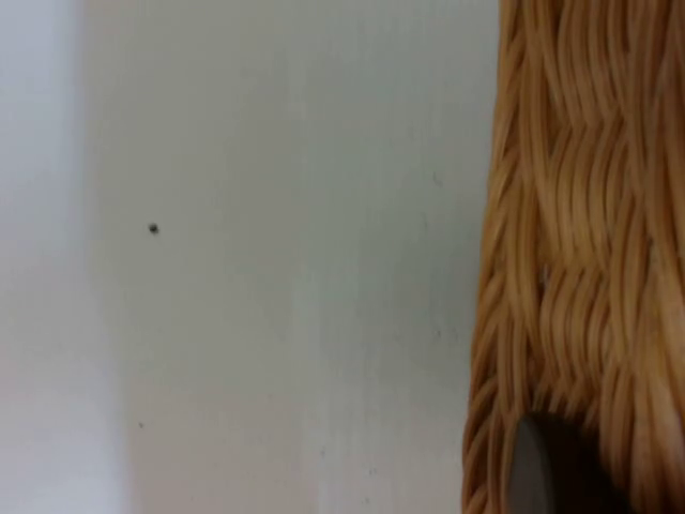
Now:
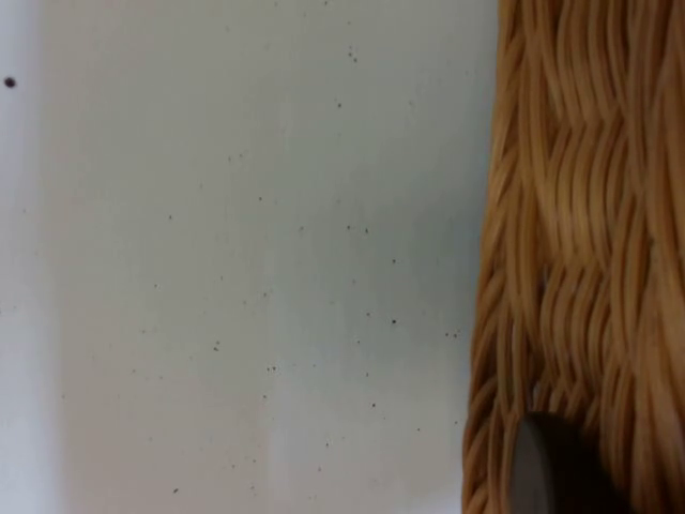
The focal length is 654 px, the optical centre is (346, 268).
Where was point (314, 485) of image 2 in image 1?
out of view
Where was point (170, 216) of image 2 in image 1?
[285, 336]
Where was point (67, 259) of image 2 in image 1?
[200, 378]
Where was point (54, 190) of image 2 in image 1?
[190, 318]
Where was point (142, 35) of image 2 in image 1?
[263, 184]
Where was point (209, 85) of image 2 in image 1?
[317, 220]
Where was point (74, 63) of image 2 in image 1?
[209, 212]
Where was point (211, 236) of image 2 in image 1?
[319, 351]
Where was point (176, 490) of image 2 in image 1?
out of view
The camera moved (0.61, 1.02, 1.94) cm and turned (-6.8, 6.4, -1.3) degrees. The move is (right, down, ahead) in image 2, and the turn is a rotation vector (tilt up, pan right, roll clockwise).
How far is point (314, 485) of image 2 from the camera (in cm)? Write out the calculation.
In image 1: out of view, so can't triangulate
Depth ≈ 20.6 cm
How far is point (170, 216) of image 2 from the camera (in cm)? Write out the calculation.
In image 1: (285, 336)
Lens distortion: small
Corrected for the turn = (285, 336) rotated by (6.8, -6.4, 1.3) degrees = (210, 256)
Parallax in x = 210 - 170 = 40 px
Pixels from centre = 210 - 346 = -136 px
Depth = (focal length * move right - pixels from centre * move ahead) / parallax = (654 * 0.61 - (-136) * 1.94) / 40 = (398.94 - (-263.84)) / 40 = 662.78 / 40 = 16.6 cm
